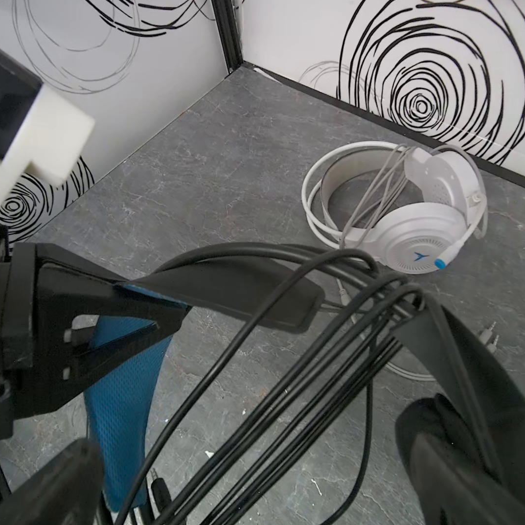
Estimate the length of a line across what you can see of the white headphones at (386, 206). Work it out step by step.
Real size ≈ 23.3 cm
Endpoints: (301, 203), (486, 211)
Apparent size = √((486 - 301)² + (211 - 203)²) = 185 px
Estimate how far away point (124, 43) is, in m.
0.590
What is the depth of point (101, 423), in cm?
18.1
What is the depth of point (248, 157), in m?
0.575
